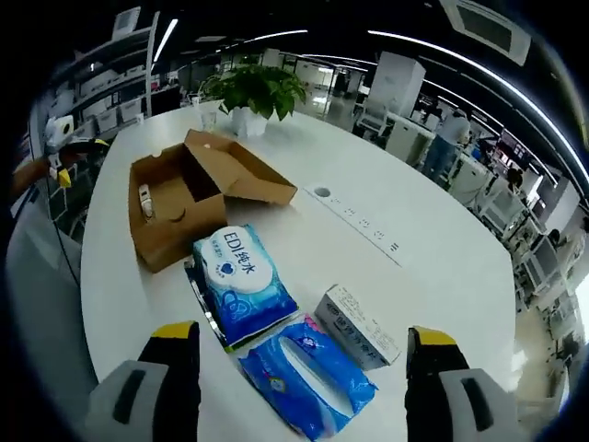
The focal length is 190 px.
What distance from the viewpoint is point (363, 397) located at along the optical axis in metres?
0.143

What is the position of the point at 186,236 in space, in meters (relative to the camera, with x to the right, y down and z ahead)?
(-0.179, -0.002, 0.256)

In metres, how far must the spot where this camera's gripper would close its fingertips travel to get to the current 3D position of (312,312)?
0.142

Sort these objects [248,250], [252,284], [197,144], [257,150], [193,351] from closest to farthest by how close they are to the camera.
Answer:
[193,351]
[252,284]
[248,250]
[197,144]
[257,150]

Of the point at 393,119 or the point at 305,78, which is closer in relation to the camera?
the point at 393,119

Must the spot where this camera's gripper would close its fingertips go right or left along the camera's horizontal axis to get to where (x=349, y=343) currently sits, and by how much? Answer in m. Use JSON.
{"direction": "right", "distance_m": 0.044}

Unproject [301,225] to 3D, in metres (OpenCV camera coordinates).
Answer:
(-0.006, -0.023, 0.376)

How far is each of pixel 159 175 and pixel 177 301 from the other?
355 mm

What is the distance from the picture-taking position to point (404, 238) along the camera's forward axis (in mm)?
406

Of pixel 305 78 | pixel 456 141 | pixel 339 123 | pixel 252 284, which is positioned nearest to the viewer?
pixel 252 284

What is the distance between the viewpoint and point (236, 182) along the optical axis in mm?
259

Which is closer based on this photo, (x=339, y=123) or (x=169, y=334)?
(x=169, y=334)

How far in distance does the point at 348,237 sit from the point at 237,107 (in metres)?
0.598

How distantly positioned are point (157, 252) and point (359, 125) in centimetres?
342.4

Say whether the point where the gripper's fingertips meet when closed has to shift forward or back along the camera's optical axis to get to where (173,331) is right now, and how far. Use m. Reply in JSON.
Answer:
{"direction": "back", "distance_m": 0.047}

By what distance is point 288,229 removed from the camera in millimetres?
361

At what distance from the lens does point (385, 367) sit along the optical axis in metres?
0.212

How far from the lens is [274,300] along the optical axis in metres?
0.208

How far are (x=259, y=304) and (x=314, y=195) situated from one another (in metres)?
0.311

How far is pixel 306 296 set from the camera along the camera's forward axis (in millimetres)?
276

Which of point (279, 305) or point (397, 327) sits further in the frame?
point (397, 327)

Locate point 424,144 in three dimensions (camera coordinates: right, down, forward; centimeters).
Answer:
(196.3, -152.5, 247.5)

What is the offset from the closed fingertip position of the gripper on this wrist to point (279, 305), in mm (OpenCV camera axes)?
(-40, 23, 85)

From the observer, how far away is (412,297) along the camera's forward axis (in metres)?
0.301

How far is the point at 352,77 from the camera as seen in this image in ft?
12.902

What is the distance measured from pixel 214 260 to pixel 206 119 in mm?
739

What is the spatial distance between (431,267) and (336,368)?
32.3 centimetres
